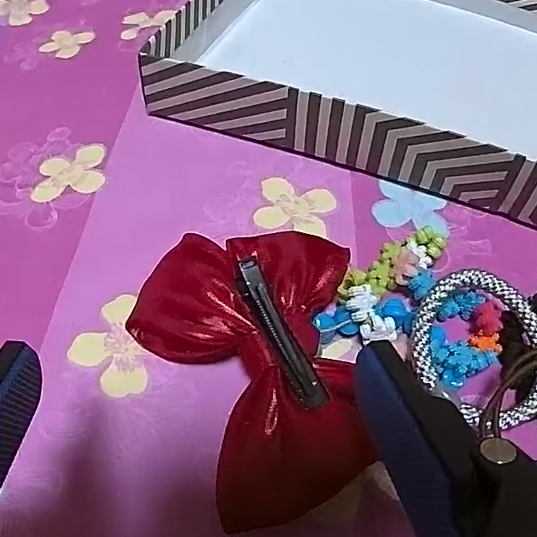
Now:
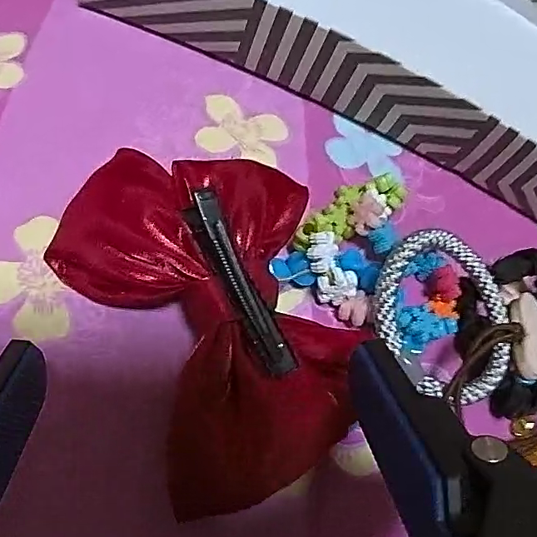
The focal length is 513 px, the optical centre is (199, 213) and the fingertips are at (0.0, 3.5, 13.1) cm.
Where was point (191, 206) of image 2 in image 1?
[239, 274]
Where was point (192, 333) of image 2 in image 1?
[250, 383]
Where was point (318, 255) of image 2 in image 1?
[356, 305]
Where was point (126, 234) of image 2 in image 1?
[191, 303]
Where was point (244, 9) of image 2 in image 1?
[282, 99]
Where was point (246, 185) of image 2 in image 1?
[289, 252]
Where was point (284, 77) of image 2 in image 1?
[329, 154]
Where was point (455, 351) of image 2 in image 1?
[502, 381]
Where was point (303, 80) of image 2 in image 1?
[345, 153]
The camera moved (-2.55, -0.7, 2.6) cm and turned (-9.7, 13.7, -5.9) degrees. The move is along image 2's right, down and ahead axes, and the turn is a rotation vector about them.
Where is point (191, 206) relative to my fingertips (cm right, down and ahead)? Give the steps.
Same point in image 1: (239, 274)
Lens distortion: small
Without the rotation = (239, 274) rotated by (9.7, -13.7, 5.9) degrees = (114, 184)
Disparity in x = 114 - 191 = -77 px
Pixels from centre = 114 - 199 = -85 px
Depth = (focal length × move right - pixels from centre × move ahead) / disparity = (513 × (-2.55) - (-85) × 2.6) / (-77) = (-1308.15 - (-221)) / (-77) = -1087.15 / (-77) = 14.1 cm
Right of the camera = (x - centre x) × depth / focal length = (191 - 199) × 14.1 / 513 = -0.2 cm
Down from the camera = (y - centre y) × depth / focal length = (206 - 213) × 14.1 / 513 = -0.2 cm
Offset = (right, down, depth) - fingertips = (-0.2, -0.2, 14.1) - (0.0, 3.5, 13.1) = (-0.2, -3.7, 1.0) cm
If I closed now, would that point be between the fingertips? no
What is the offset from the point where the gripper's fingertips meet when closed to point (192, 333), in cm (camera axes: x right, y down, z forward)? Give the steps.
Same point in image 1: (250, 383)
Lens distortion: small
Without the rotation = (250, 383) rotated by (9.7, -13.7, 5.9) degrees = (114, 290)
Disparity in x = 114 - 192 = -78 px
Pixels from centre = 114 - 199 = -85 px
Depth = (focal length × move right - pixels from centre × move ahead) / disparity = (513 × (-2.55) - (-85) × 2.6) / (-78) = (-1308.15 - (-221)) / (-78) = -1087.15 / (-78) = 13.9 cm
Right of the camera = (x - centre x) × depth / focal length = (192 - 199) × 13.9 / 513 = -0.2 cm
Down from the camera = (y - centre y) × depth / focal length = (333 - 213) × 13.9 / 513 = 3.3 cm
Offset = (right, down, depth) - fingertips = (-0.2, 3.3, 13.9) - (0.0, 3.5, 13.1) = (-0.2, -0.2, 0.8) cm
If I closed now, would that point be between the fingertips? maybe
